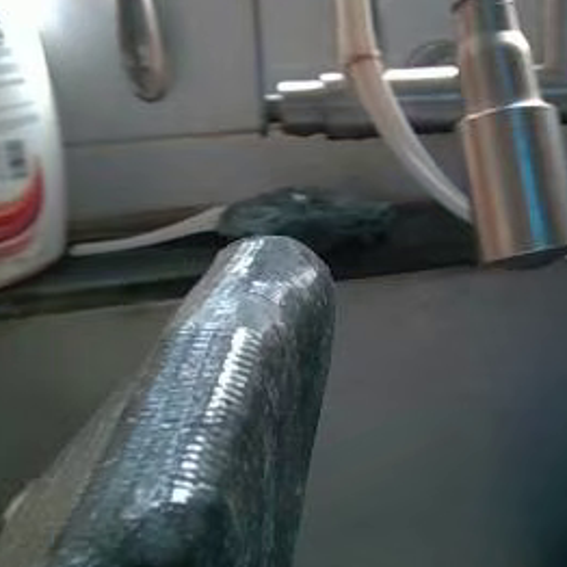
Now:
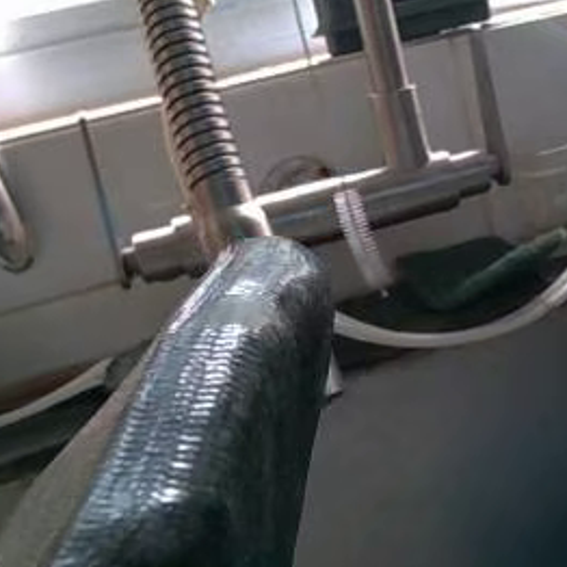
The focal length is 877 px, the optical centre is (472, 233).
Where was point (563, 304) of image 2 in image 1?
out of view
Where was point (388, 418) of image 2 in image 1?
[494, 321]
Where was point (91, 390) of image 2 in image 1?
[203, 234]
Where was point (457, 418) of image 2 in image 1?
[560, 336]
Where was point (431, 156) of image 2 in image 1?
out of view
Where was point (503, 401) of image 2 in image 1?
out of view
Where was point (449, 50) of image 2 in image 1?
out of view
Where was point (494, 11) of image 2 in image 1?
out of view
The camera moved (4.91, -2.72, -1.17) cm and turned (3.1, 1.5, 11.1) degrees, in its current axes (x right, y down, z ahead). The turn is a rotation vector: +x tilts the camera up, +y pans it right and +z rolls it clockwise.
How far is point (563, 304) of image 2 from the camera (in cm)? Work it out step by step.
Same point in image 1: out of view, so can't triangulate
Depth ~ 42.9 cm
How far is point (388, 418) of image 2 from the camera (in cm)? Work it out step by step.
Same point in image 1: (494, 321)
Lens distortion: small
With the camera's turn undone = (494, 321) rotated by (-3.1, -1.5, -11.1) degrees = (492, 365)
Shift in x = 492 - 388 = 104 px
Pixels from centre = 492 - 472 = 20 px
Depth = (focal length * move right - pixels from centre * move ahead) / shift = (877 * 4.91 - 20 * (-1.17)) / 104 = (4306.07 - (-23.4)) / 104 = 4329.47 / 104 = 41.6 cm
